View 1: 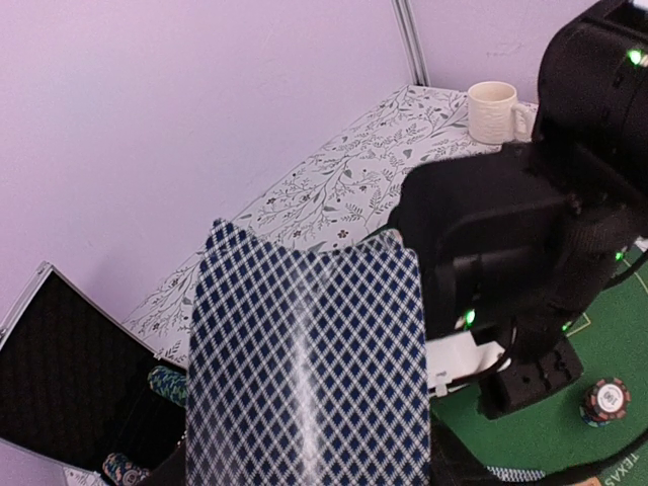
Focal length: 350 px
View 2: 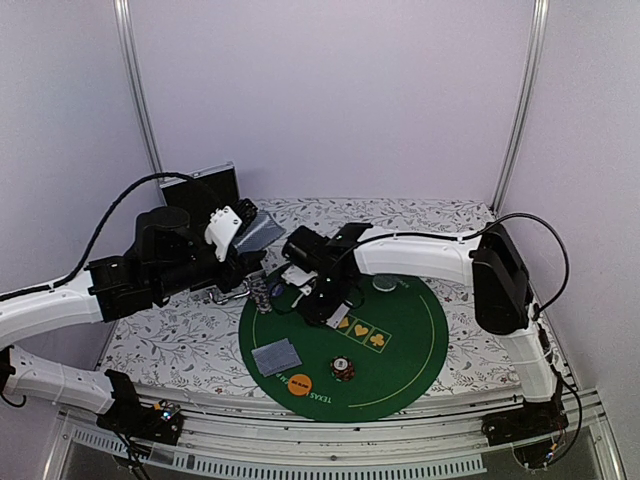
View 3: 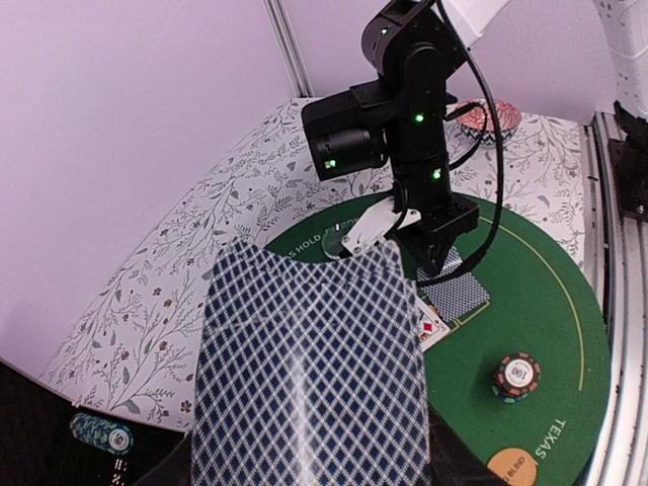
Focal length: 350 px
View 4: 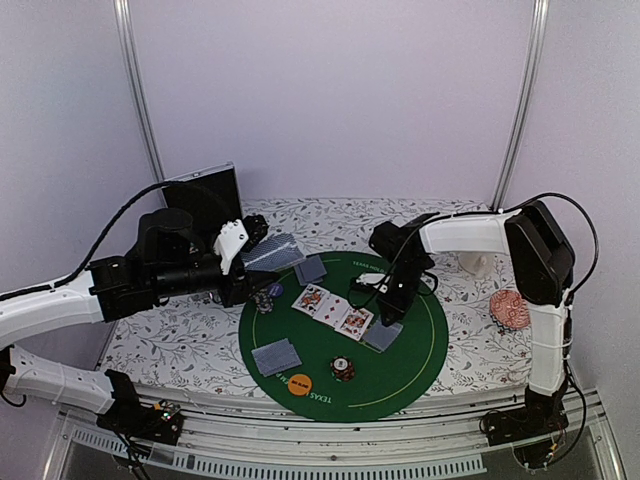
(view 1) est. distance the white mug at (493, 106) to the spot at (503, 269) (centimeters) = 50.4
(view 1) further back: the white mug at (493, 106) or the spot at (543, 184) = white mug at (493, 106)
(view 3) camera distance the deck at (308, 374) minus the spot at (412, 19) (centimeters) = -12.8
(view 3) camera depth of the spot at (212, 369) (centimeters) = 7.5
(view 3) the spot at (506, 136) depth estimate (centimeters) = 47.4
